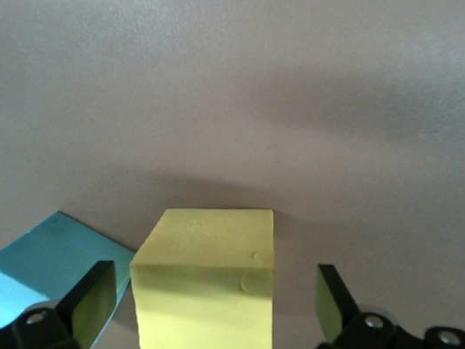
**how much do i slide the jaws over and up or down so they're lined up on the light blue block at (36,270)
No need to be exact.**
Left 0.09 meters and up 0.00 meters

